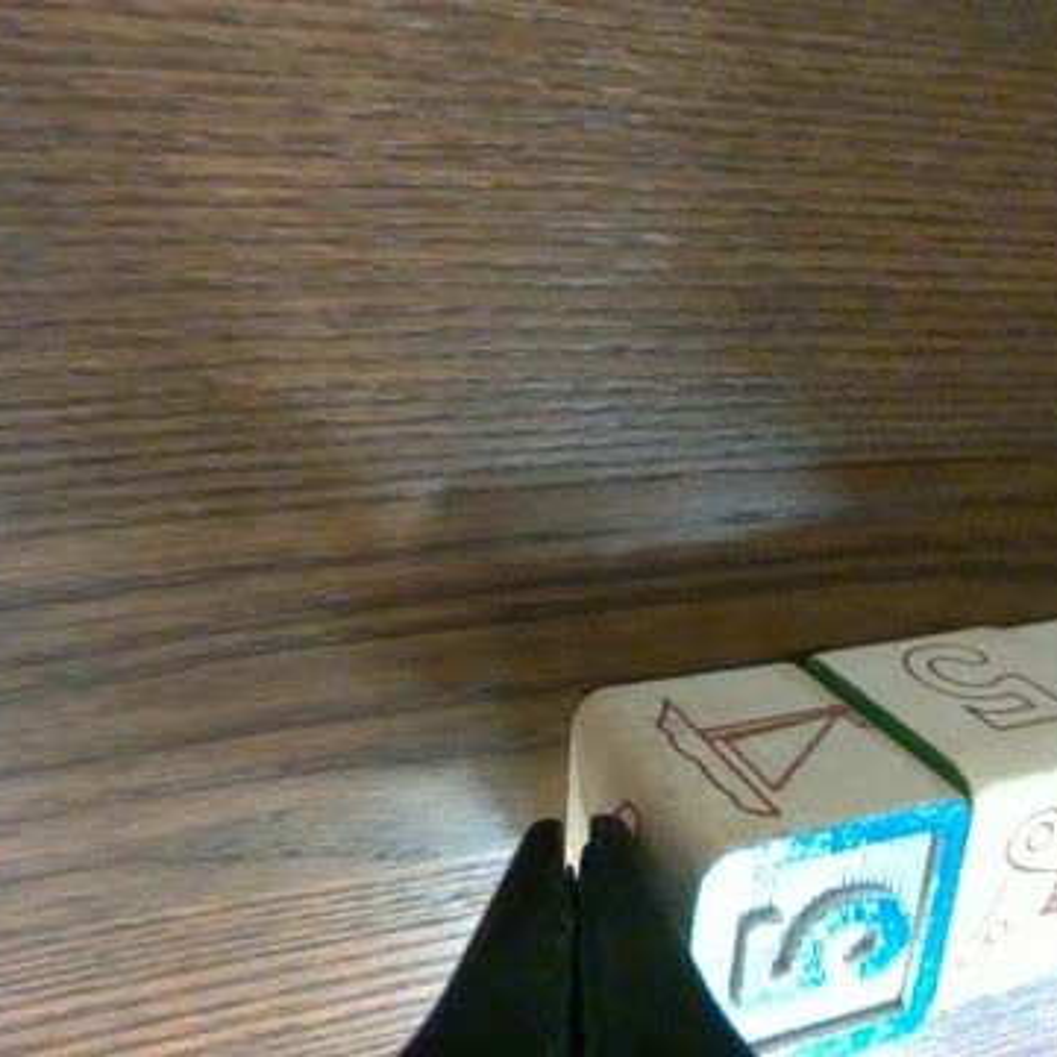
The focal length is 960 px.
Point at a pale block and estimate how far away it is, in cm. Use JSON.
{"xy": [797, 823], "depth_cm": 8.6}
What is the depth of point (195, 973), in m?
0.101
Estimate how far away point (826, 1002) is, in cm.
9.1
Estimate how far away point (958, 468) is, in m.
0.119
